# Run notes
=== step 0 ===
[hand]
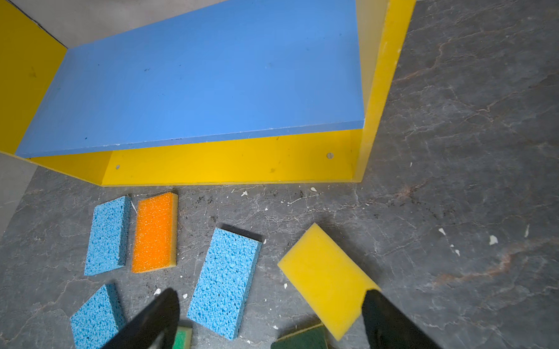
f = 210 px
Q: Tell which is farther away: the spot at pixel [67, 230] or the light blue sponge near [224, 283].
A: The spot at pixel [67, 230] is deeper.
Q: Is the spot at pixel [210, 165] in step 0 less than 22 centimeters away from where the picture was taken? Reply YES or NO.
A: NO
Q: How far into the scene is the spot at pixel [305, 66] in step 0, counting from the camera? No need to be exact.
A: The spot at pixel [305, 66] in step 0 sits about 21 centimeters away.
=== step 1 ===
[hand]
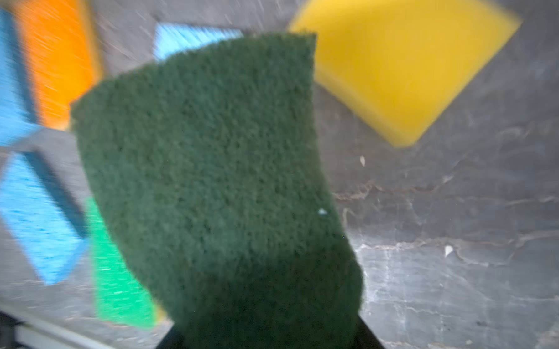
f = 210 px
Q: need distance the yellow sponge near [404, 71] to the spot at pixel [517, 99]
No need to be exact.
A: 8 centimeters
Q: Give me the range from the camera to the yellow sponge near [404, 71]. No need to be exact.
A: Roughly 12 centimeters.
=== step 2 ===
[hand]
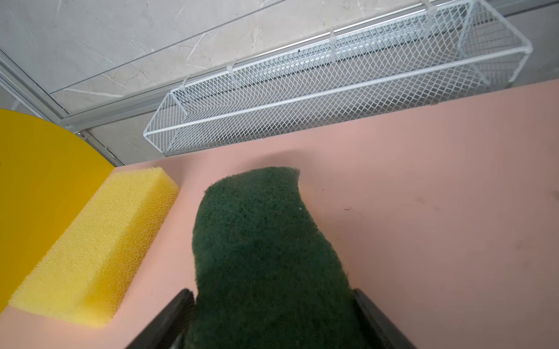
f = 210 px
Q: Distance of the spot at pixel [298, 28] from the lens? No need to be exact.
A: That's 30 centimeters.
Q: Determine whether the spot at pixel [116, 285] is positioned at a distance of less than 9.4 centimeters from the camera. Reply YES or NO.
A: NO
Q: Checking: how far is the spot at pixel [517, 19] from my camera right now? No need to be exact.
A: Around 26 centimeters.
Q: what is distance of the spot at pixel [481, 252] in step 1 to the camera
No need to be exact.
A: Somewhere near 14 centimeters.
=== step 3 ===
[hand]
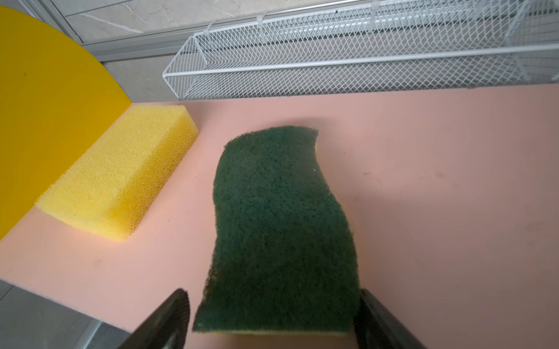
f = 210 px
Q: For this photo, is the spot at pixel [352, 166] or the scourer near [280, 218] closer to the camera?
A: The scourer near [280, 218], by the look of it.
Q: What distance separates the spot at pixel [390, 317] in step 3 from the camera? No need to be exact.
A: Approximately 7 centimeters.
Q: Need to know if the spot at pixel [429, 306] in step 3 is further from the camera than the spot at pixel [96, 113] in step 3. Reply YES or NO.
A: NO
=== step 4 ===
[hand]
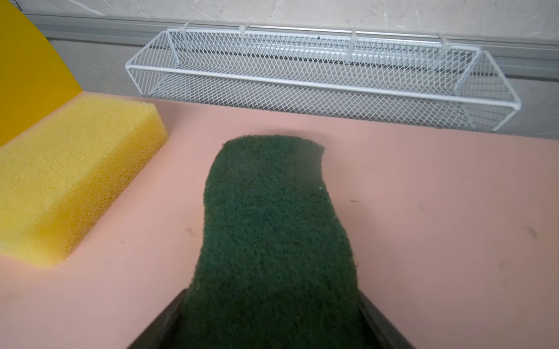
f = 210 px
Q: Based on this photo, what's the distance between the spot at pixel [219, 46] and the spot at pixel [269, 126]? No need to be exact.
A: It's about 21 centimeters.
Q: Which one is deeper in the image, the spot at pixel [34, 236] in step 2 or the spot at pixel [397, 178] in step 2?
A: It's the spot at pixel [34, 236] in step 2.
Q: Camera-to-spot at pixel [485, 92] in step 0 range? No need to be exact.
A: It's roughly 30 centimeters from the lens.
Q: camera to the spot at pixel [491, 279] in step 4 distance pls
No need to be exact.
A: 11 centimeters or so.
